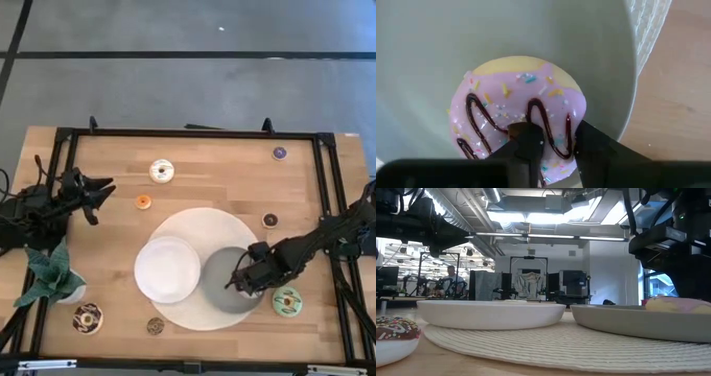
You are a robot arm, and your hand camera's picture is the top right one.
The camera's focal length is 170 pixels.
Distance, please: fingertips to the pink iced donut at column 512, row 109. Spell it out.
Four centimetres

